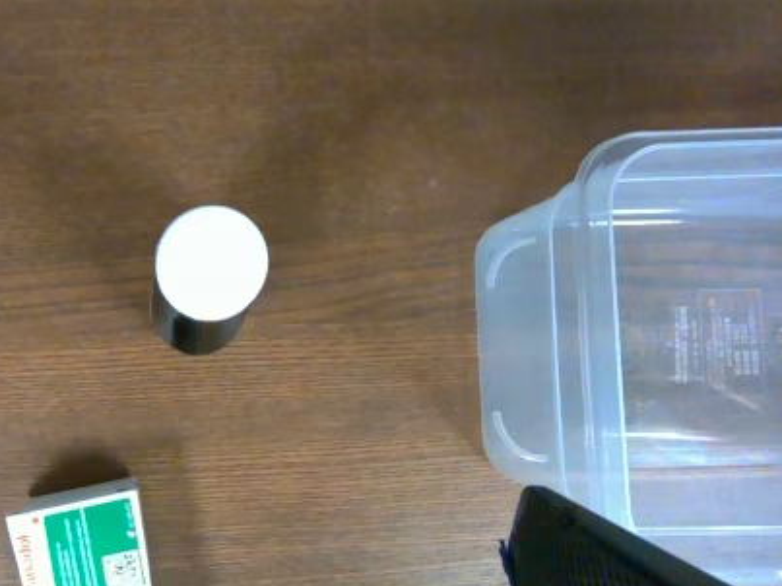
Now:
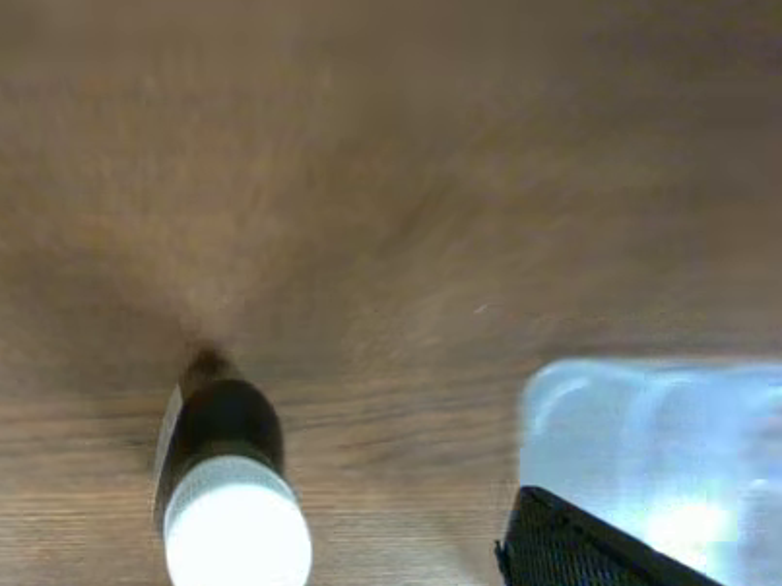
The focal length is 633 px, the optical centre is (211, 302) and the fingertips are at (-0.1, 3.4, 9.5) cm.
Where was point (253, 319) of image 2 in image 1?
[236, 196]
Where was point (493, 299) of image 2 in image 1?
[444, 173]
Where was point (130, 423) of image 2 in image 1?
[133, 287]
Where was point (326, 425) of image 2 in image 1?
[306, 285]
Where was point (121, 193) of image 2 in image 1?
[119, 94]
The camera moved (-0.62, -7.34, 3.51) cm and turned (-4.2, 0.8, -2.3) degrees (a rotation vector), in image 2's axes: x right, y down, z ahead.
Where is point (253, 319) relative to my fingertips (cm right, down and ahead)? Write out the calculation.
Match in image 1: (236, 196)
Lens distortion: small
With the camera's turn undone = (236, 196) rotated by (4.2, -0.8, 2.3) degrees = (233, 149)
Parallax in y = 149 - 319 = -170 px
Pixels from centre = 149 - 302 = -153 px
Depth = (focal length * move down - pixels from centre * move ahead) / parallax = (633 * (-7.34) - (-153) * 3.51) / (-170) = (-4646.22 - (-537.03)) / (-170) = -4109.19 / (-170) = 24.2 cm
Right of the camera = (x - centre x) * depth / focal length = (253 - 211) * 24.2 / 633 = 1.6 cm
Down from the camera = (y - centre y) * depth / focal length = (319 - 302) * 24.2 / 633 = 0.6 cm
From the fingertips = (right, down, depth) - fingertips = (1.6, 0.6, 24.2) - (-0.1, 3.4, 9.5) = (1.7, -2.8, 14.7) cm
Between the fingers? no
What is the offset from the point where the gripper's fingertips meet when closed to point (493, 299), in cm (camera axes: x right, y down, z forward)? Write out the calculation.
Match in image 1: (444, 173)
Lens distortion: small
With the camera's turn undone = (444, 173) rotated by (4.2, -0.8, 2.3) degrees = (444, 134)
Parallax in y = 134 - 299 = -165 px
Pixels from centre = 134 - 302 = -168 px
Depth = (focal length * move down - pixels from centre * move ahead) / parallax = (633 * (-7.34) - (-168) * 3.51) / (-165) = (-4646.22 - (-589.68)) / (-165) = -4056.54 / (-165) = 24.6 cm
Right of the camera = (x - centre x) * depth / focal length = (493 - 211) * 24.6 / 633 = 11.0 cm
Down from the camera = (y - centre y) * depth / focal length = (299 - 302) * 24.6 / 633 = -0.1 cm
From the fingertips = (right, down, depth) - fingertips = (11.0, -0.1, 24.6) - (-0.1, 3.4, 9.5) = (11.1, -3.5, 15.1) cm
Between the fingers? no
